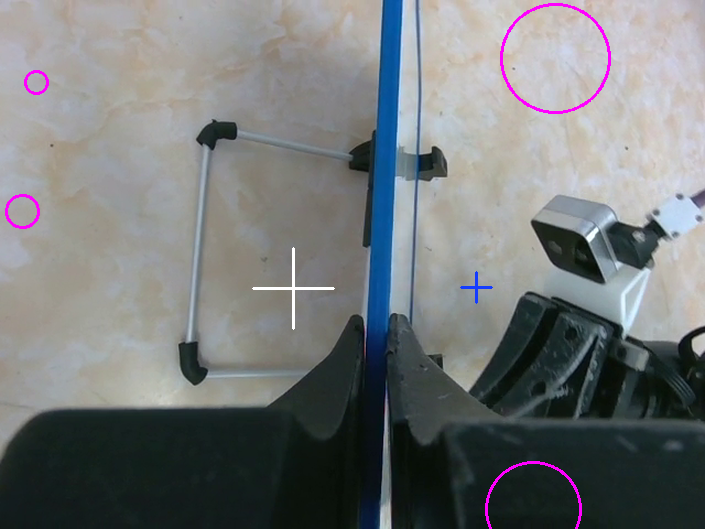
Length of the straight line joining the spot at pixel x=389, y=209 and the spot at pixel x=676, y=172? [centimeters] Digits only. 55
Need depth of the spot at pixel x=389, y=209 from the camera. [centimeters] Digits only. 12
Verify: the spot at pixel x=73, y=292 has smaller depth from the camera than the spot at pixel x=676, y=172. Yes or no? yes
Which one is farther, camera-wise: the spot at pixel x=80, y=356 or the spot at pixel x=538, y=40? spot at pixel x=538, y=40
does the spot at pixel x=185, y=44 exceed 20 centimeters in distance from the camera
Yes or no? yes
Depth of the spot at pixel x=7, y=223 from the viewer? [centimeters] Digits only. 26
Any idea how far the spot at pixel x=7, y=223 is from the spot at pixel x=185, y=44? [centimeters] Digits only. 14
